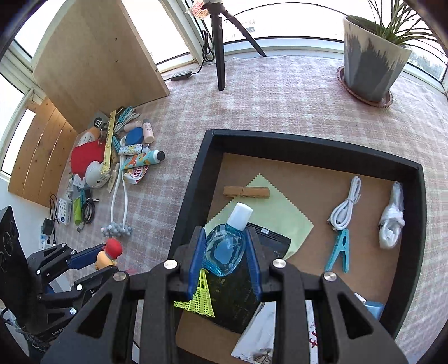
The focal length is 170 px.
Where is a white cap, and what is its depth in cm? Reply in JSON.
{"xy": [240, 216], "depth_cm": 11.9}
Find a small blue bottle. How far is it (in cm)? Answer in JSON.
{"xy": [226, 242], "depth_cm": 11.8}
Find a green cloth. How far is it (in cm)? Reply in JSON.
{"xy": [276, 212], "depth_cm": 20.8}
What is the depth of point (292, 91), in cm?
26.5
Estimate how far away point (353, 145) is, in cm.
16.0
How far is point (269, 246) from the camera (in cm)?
18.7
